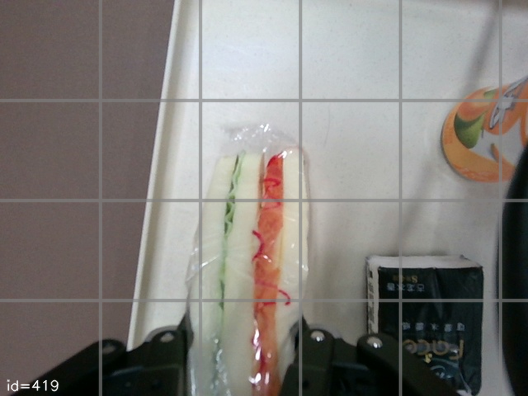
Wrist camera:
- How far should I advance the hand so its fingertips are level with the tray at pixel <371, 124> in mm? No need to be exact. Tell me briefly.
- 34 millimeters.
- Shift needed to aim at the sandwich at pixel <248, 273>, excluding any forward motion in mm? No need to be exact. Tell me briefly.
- Jog 2 millimeters right and 27 millimeters up.
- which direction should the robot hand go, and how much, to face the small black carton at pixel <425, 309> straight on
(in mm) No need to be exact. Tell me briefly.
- Adjust 87 millimeters right and 1 millimeter down.
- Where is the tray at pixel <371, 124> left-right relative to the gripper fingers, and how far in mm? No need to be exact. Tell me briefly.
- 67 millimeters right, roughly.
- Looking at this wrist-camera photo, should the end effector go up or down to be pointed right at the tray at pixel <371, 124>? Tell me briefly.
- In the picture, up.
